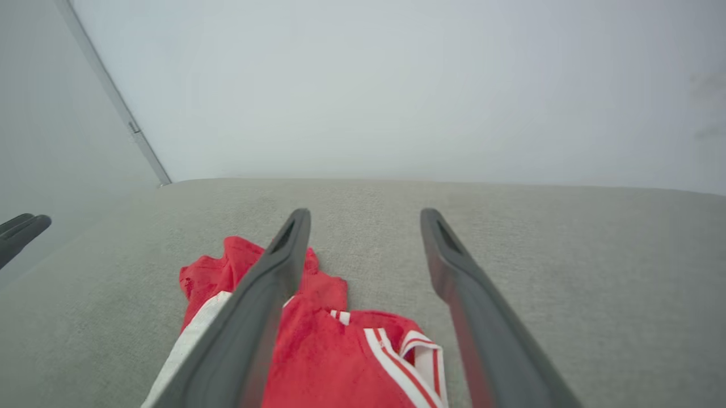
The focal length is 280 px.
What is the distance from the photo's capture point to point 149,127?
2.880ft

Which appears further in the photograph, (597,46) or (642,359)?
(597,46)

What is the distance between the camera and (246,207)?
1.548 feet

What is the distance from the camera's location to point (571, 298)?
24.0cm

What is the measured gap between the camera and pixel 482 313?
6.7 cm

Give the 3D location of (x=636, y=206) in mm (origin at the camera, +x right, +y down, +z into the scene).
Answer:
(353, 9, 340)

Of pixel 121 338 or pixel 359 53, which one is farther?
pixel 359 53

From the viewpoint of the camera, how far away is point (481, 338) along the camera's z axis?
0.206ft

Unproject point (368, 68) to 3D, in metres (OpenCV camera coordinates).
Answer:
(0.014, -0.271, 0.569)

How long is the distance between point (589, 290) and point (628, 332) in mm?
43

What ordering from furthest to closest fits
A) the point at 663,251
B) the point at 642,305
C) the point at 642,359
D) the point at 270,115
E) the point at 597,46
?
1. the point at 270,115
2. the point at 597,46
3. the point at 663,251
4. the point at 642,305
5. the point at 642,359

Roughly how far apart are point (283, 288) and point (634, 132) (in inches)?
26.28

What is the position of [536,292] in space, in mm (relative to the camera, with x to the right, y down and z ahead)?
(162, 86, 250)

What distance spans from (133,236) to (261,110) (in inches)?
15.92

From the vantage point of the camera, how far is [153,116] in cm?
84.1

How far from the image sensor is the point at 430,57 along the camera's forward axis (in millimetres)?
523

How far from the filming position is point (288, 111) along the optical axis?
2.240ft

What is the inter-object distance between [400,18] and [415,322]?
0.515 m

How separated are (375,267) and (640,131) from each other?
551 mm

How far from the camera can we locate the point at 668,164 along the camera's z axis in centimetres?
48.4

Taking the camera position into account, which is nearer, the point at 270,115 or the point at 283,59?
the point at 283,59

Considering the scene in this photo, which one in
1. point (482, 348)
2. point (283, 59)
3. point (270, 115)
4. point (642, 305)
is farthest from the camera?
point (270, 115)

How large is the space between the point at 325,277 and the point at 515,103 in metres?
0.482
